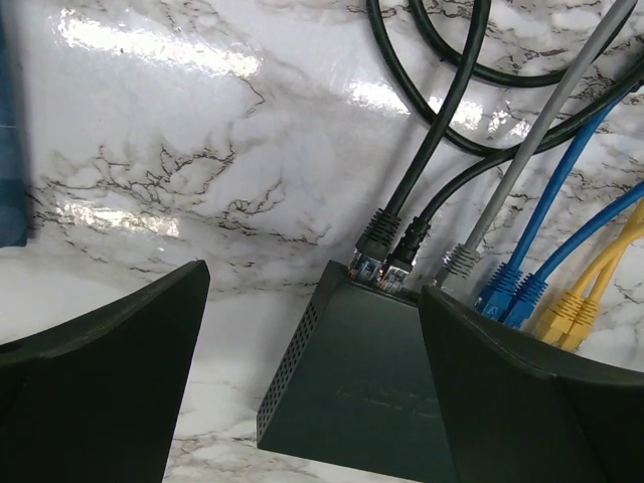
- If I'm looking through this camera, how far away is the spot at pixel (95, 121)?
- 0.159 metres
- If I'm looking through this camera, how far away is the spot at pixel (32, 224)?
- 0.168 metres
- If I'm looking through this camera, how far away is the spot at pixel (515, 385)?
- 0.074 metres
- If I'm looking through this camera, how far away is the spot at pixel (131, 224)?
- 0.175 metres
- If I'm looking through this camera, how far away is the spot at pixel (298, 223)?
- 0.187 metres
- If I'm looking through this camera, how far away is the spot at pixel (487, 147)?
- 0.188 metres
